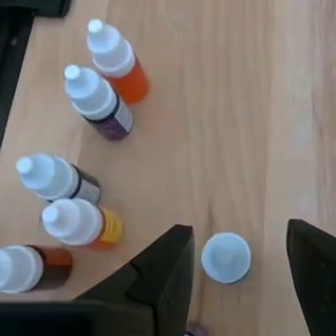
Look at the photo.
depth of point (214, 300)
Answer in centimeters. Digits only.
14.5
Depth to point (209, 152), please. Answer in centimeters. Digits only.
16.4
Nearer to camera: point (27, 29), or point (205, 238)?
point (205, 238)
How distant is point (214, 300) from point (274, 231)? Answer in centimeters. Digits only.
4.0
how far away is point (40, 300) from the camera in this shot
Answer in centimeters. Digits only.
16.2
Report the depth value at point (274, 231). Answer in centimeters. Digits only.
14.7
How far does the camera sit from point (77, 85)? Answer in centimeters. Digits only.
13.8
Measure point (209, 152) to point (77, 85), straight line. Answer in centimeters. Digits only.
6.6
